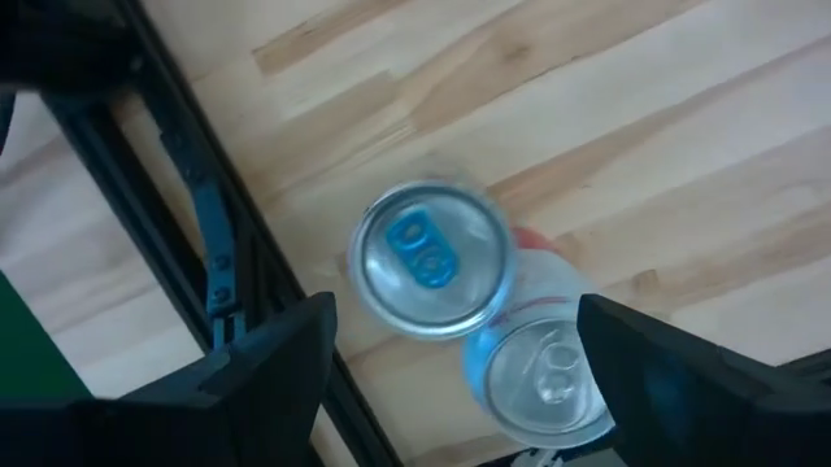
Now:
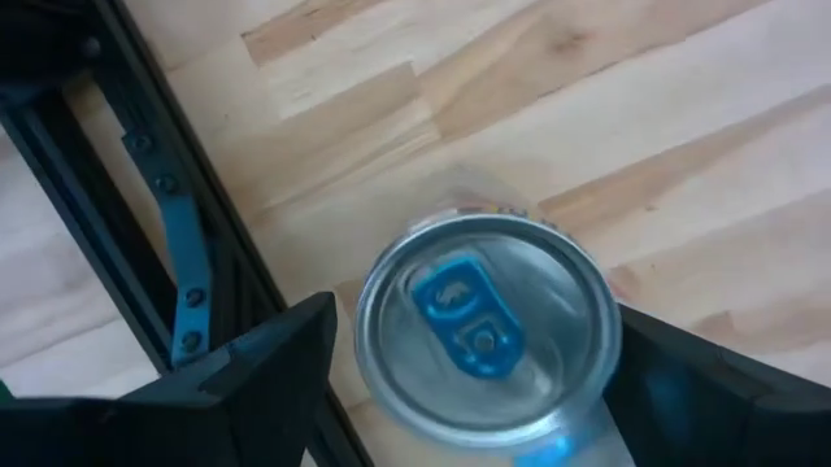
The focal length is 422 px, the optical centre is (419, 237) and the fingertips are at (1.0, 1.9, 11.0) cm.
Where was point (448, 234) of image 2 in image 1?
[406, 196]
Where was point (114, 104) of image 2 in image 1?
[152, 109]
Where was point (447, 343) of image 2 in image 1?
[408, 265]
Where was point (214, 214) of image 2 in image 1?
[234, 198]
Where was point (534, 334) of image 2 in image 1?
[459, 259]
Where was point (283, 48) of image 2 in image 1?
[286, 61]
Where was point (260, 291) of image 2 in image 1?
[272, 261]
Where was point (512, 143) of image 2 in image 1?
[474, 134]
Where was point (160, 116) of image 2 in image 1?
[188, 117]
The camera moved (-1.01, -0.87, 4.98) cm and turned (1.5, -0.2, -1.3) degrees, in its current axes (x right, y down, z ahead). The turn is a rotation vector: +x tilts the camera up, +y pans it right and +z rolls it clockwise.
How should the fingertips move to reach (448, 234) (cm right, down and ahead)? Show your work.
In image 1: (406, 196)
Lens distortion: small
With the camera's turn undone = (406, 196) rotated by (-1.5, 0.2, 1.3) degrees = (408, 207)
Parallax in x = 408 - 448 = -40 px
Pixels from centre = 408 - 419 = -11 px
Depth = (focal length · move right - pixels from centre · move ahead) / parallax = (422 · (-1.01) - (-11) · 4.98) / (-40) = (-426.22 - (-54.78)) / (-40) = -371.44 / (-40) = 9.3 cm
Right of the camera = (x - centre x) · depth / focal length = (448 - 419) · 9.3 / 422 = 0.6 cm
Down from the camera = (y - centre y) · depth / focal length = (234 - 237) · 9.3 / 422 = -0.1 cm
Offset = (right, down, depth) - fingertips = (0.6, -0.1, 9.3) - (1.0, 1.9, 11.0) = (-0.4, -2.0, -1.7) cm
Would the fingertips close on that exact spot? no
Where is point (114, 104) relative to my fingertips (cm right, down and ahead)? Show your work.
In image 1: (152, 109)
Lens distortion: small
With the camera's turn undone = (152, 109) rotated by (-1.5, 0.2, 1.3) degrees = (159, 115)
Parallax in x = 159 - 114 = 45 px
Pixels from centre = 159 - 419 = -260 px
Depth = (focal length · move right - pixels from centre · move ahead) / parallax = (422 · (-1.01) - (-260) · 4.98) / 45 = (-426.22 - (-1294.8)) / 45 = 868.58 / 45 = 19.3 cm
Right of the camera ≈ -14.1 cm
Down from the camera ≈ -6.2 cm
Offset = (right, down, depth) - fingertips = (-14.1, -6.2, 19.3) - (1.0, 1.9, 11.0) = (-15.1, -8.1, 8.3) cm
Would the fingertips close on that exact spot? no
